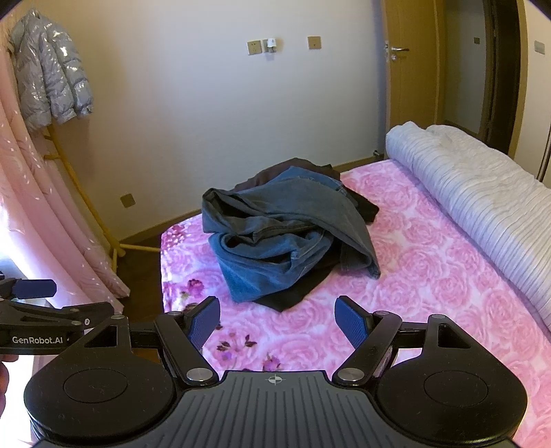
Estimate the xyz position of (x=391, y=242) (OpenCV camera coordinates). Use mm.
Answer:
(324, 0, 658)

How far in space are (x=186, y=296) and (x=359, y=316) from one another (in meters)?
0.570

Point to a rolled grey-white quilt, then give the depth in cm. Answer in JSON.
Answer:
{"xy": [482, 193], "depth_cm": 56.8}

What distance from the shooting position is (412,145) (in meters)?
0.794

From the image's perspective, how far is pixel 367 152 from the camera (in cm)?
185.9

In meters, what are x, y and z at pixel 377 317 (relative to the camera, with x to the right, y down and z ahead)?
(0.042, 0.029, 0.094)

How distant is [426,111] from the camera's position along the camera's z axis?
5.157 ft

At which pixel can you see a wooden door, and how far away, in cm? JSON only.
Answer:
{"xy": [410, 69], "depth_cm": 131.7}

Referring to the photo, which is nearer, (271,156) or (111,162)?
(111,162)

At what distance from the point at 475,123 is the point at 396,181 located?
249.6cm

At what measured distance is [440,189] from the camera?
673mm

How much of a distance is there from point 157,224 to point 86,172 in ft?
2.000

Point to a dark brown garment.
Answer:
(362, 207)

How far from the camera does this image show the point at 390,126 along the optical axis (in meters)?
1.531

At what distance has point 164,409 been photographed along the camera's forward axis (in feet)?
0.145

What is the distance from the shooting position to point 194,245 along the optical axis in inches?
28.57

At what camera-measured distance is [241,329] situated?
532 millimetres

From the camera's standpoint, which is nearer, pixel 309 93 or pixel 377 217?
pixel 377 217

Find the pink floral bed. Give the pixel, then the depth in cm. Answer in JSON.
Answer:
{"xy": [430, 276], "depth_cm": 55.7}

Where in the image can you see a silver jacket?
[52, 86]

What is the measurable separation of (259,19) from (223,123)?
2.277 feet

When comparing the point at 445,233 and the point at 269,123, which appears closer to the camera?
the point at 445,233
